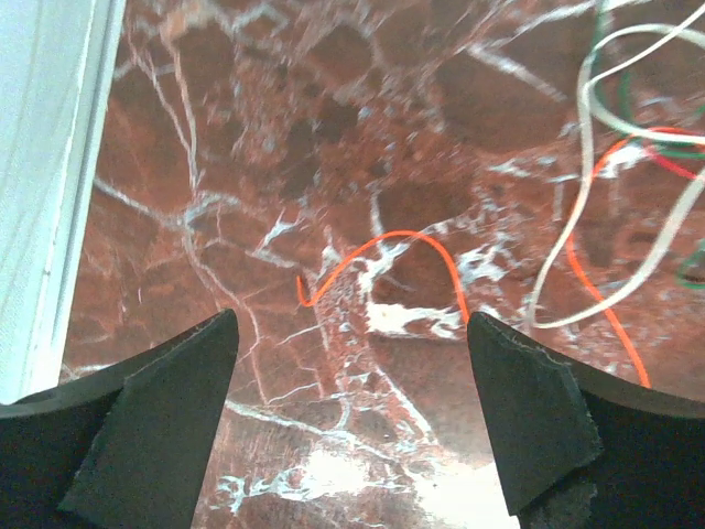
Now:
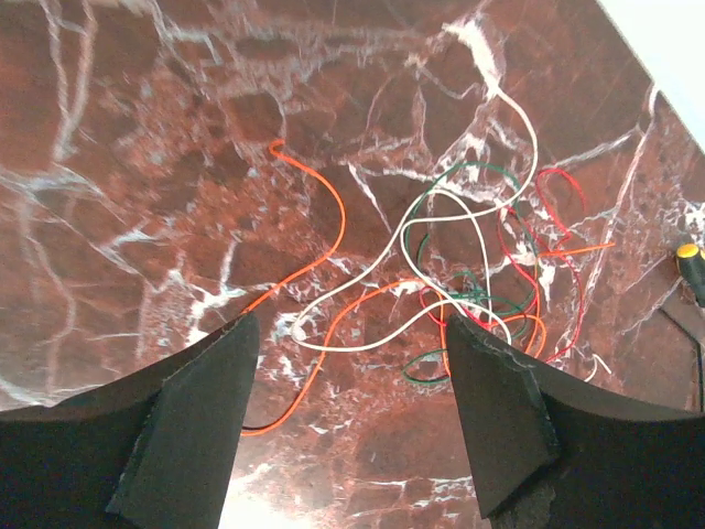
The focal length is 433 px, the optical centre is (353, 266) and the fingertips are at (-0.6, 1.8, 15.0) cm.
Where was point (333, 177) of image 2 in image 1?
[456, 72]
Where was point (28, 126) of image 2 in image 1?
[166, 170]
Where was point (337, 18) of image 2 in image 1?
out of view
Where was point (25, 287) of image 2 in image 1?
[214, 310]
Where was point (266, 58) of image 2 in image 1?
out of view
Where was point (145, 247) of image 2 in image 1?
[291, 236]
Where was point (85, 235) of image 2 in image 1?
[238, 245]
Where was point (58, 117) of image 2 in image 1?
[183, 151]
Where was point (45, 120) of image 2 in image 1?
[176, 160]
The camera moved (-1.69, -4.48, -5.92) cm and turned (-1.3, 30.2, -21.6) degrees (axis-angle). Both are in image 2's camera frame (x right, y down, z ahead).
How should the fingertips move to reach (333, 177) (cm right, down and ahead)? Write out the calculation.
In image 1: (456, 72)
Lens distortion: small
With the camera's turn undone = (456, 72) rotated by (1.3, -30.2, 21.6) degrees = (295, 73)
Parallax in y = 73 − 177 = -104 px
Pixels from centre = 73 − 266 = -193 px
Depth = (focal length × move down − pixels from centre × move ahead) / parallax = (433 × (-4.48) − (-193) × (-5.92)) / (-104) = (-1939.84 − 1142.56) / (-104) = -3082.4 / (-104) = 29.6 cm
Right of the camera = (x − centre x) × depth / focal length = (333 − 353) × 29.6 / 433 = -1.4 cm
Down from the camera = (y − centre y) × depth / focal length = (177 − 266) × 29.6 / 433 = -6.1 cm
From the fingertips = (right, down, depth) − fingertips = (-1.4, -6.1, 29.6) − (-0.6, 1.8, 15.0) = (-0.8, -7.9, 14.6) cm
Between the fingers? no
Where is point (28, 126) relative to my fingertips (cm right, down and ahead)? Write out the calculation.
In image 1: (166, 170)
Lens distortion: small
With the camera's turn undone = (166, 170) rotated by (1.3, -30.2, 21.6) degrees = (-134, -40)
Parallax in y = -40 − 126 = -166 px
Pixels from centre = -40 − 266 = -306 px
Depth = (focal length × move down − pixels from centre × move ahead) / parallax = (433 × (-4.48) − (-306) × (-5.92)) / (-166) = (-1939.84 − 1811.52) / (-166) = -3751.36 / (-166) = 22.6 cm
Right of the camera ≈ -17.3 cm
Down from the camera ≈ -7.4 cm
From the fingertips = (right, down, depth) − fingertips = (-17.3, -7.4, 22.6) − (-0.6, 1.8, 15.0) = (-16.7, -9.2, 7.6) cm
Between the fingers? no
